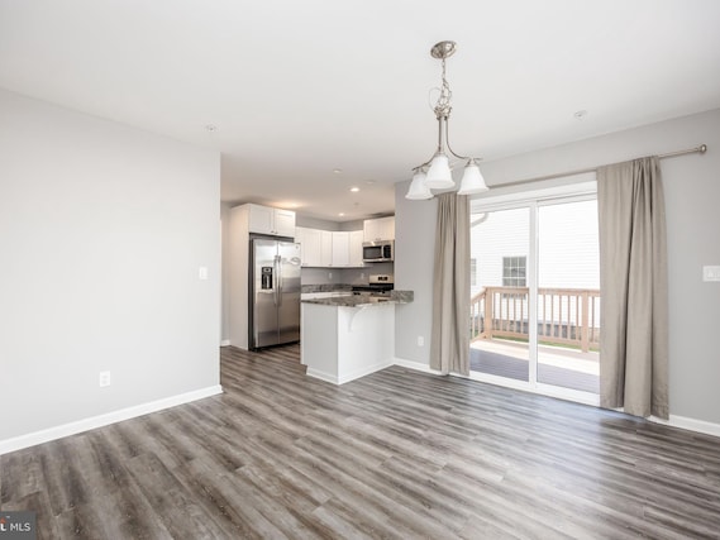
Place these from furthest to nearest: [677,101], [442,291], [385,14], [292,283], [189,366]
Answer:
[292,283]
[442,291]
[189,366]
[677,101]
[385,14]

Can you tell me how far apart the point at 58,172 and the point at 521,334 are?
460 centimetres

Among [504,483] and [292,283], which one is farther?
[292,283]

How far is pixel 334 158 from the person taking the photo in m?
3.73

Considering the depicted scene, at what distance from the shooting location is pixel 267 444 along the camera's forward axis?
244 centimetres

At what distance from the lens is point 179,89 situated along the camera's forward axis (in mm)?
2336

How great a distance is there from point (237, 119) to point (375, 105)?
118cm

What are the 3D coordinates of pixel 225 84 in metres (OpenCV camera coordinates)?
(-0.94, -1.30, 2.29)

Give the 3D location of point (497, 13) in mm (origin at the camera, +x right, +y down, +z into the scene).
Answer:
(695, -1297, 1685)

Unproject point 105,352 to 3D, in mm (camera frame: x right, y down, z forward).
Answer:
(-2156, 698, 2752)

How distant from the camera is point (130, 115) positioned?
2.70 meters

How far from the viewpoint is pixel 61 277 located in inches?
99.9

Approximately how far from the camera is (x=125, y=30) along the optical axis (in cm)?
178

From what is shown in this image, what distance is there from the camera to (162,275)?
10.2 ft

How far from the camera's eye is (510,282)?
383cm

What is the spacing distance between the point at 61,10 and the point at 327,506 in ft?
9.57

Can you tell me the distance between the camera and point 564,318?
356cm

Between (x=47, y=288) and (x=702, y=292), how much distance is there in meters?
5.15

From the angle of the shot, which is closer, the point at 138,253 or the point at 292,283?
the point at 138,253

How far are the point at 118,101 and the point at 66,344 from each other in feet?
6.34

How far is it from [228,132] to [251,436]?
265 cm

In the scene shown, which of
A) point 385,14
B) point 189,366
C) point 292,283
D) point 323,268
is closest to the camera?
point 385,14

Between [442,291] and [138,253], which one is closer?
[138,253]
